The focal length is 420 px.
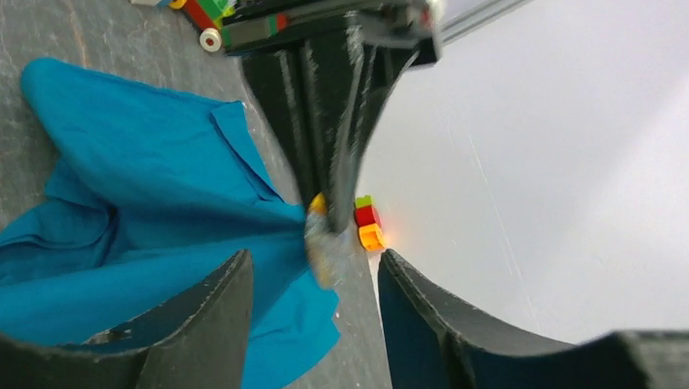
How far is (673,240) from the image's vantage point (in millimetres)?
600

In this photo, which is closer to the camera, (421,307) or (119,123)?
(421,307)

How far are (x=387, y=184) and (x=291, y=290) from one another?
0.398m

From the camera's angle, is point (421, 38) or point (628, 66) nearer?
point (421, 38)

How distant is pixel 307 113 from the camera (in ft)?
0.555

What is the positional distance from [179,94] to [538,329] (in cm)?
59.3

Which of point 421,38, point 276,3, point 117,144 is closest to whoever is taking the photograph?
point 276,3

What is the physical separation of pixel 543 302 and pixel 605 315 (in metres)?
0.079

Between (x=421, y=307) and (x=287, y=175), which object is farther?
(x=287, y=175)

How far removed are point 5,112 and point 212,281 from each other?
0.281m

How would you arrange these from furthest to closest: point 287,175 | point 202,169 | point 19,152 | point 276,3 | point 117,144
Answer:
point 287,175
point 202,169
point 117,144
point 19,152
point 276,3

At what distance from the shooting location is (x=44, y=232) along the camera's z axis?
10.23 inches

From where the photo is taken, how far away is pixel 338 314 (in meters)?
0.594

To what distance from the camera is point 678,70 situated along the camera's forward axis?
2.203ft

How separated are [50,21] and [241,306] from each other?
14.31 inches

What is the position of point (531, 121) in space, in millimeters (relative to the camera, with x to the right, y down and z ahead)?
(323, -126, 748)

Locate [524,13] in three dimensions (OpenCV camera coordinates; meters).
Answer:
(0.341, -0.344, 0.825)

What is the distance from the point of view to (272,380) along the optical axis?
412 millimetres

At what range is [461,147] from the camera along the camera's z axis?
793mm

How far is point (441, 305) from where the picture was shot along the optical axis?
0.306 feet

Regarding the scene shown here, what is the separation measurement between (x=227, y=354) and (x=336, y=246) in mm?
93

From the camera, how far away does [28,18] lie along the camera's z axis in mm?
325

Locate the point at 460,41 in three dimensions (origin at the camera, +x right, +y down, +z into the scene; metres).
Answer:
(0.234, -0.310, 0.872)
